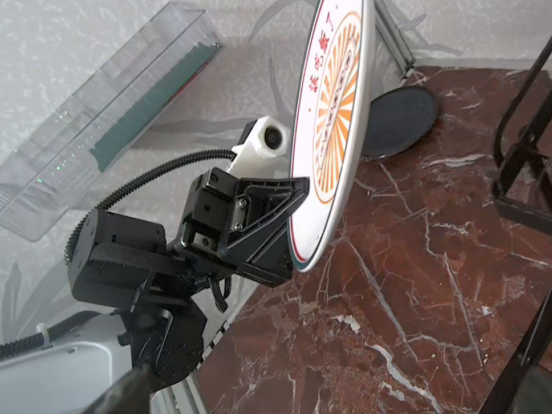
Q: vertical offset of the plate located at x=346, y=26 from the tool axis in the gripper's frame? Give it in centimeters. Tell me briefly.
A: That's 5.3cm up, gripper frame.
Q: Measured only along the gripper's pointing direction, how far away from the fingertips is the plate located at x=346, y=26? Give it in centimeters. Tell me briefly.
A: The plate located at x=346, y=26 is 19.5cm ahead.
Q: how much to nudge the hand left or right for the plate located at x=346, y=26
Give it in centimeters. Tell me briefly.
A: Approximately 0.7cm right.
